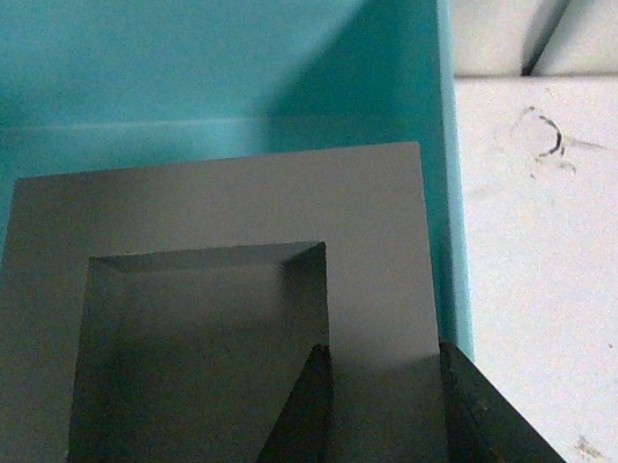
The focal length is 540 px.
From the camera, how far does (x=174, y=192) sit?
113 millimetres

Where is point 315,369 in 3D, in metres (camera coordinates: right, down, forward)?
(0.001, 0.022, 0.087)

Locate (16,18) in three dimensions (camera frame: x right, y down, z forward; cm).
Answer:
(-12.3, -9.0, 22.7)

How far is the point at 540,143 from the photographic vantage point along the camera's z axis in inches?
10.50

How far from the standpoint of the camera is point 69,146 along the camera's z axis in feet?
0.961

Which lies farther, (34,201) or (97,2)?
(97,2)

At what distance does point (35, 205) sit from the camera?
0.117m

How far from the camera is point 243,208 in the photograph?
108mm

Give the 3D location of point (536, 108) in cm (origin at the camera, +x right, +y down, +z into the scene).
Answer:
(11.8, -6.3, 27.5)

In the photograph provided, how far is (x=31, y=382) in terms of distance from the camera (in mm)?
104

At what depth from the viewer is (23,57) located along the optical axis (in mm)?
247

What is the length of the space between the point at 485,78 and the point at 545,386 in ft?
0.527

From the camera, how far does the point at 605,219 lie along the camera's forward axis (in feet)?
0.811

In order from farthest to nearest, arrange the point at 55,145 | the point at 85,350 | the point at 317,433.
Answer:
1. the point at 55,145
2. the point at 85,350
3. the point at 317,433

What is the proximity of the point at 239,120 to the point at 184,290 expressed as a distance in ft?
0.586

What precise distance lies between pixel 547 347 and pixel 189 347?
0.566 ft

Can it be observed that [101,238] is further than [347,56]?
No

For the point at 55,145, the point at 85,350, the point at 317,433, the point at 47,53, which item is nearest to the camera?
the point at 317,433

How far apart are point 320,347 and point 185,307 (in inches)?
1.50

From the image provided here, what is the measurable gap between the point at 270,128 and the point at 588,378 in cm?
18.9

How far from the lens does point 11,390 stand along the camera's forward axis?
0.105 metres

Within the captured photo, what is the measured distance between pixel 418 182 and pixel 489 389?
4.2 cm

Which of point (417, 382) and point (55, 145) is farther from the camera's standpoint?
point (55, 145)
